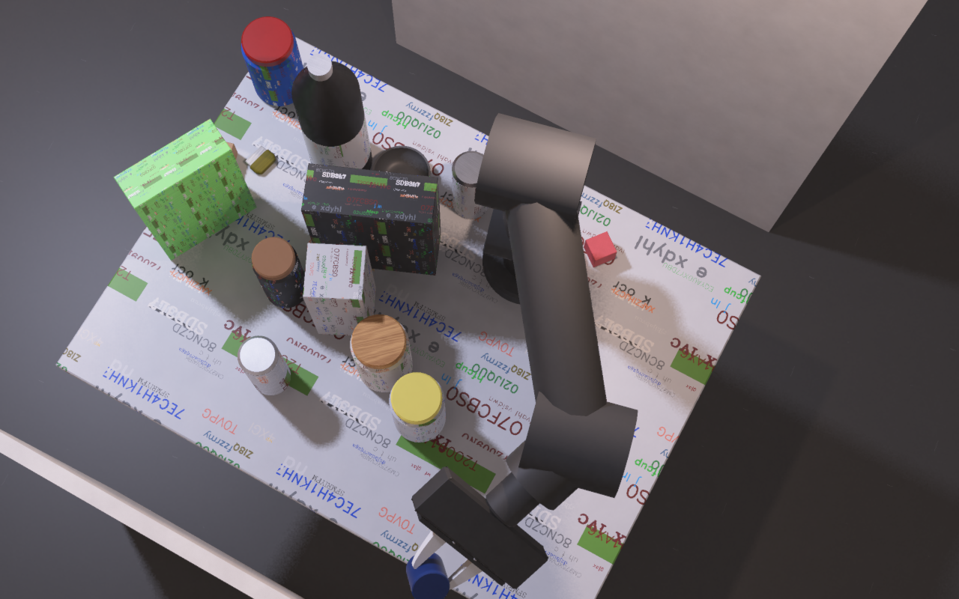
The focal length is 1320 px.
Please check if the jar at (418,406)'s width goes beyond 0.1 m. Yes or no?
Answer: no
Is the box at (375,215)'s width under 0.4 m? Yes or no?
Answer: yes
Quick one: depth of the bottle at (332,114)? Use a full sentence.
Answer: The bottle at (332,114) is at a depth of 1.68 m.
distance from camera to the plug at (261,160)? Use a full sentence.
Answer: Looking through the camera, the plug at (261,160) is about 1.91 m away.
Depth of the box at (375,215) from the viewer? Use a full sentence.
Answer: From the viewpoint of this photo, the box at (375,215) is 1.66 m away.
